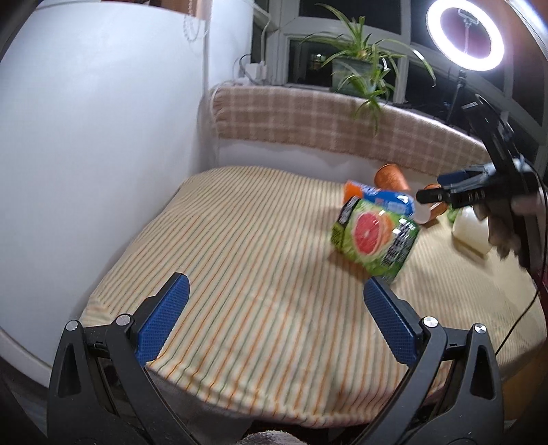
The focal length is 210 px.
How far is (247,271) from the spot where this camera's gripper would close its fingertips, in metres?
0.12

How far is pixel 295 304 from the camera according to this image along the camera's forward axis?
21.3 centimetres

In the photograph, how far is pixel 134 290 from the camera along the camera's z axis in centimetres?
20.0

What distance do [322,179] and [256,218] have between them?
0.833ft

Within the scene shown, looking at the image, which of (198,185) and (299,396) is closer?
(299,396)

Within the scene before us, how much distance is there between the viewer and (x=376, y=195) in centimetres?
30.4

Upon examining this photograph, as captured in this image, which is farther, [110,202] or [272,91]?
[272,91]

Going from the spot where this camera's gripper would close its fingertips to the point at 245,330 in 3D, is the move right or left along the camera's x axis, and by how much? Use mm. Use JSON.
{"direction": "left", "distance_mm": 28}

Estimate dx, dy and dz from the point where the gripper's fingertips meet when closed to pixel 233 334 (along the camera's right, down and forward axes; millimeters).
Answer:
(-39, 79, 47)

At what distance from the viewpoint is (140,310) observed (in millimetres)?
68

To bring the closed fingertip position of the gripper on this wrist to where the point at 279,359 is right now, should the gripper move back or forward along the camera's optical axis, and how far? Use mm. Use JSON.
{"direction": "forward", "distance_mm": 30}

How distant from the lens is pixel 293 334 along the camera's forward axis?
18.3cm

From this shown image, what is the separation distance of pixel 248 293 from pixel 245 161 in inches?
15.43

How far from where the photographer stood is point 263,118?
458 mm

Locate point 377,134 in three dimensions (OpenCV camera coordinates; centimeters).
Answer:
(23.3, -18.7, 41.3)

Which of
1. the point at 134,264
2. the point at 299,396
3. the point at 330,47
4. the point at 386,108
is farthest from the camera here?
the point at 330,47

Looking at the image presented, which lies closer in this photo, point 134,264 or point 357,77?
point 134,264

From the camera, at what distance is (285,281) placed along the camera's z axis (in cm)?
23.8

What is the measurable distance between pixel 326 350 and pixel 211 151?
52.9 cm

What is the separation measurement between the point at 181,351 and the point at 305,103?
0.48 metres

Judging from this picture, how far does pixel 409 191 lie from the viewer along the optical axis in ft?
1.16

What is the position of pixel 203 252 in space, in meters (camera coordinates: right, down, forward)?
(-0.094, 0.047, 0.265)

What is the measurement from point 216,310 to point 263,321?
50 millimetres

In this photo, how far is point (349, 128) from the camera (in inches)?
16.70

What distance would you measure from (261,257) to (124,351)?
22.4 cm

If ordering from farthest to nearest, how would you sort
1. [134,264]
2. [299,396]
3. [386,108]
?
[386,108]
[134,264]
[299,396]

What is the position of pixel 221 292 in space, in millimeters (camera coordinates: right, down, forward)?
(-59, 84, 218)
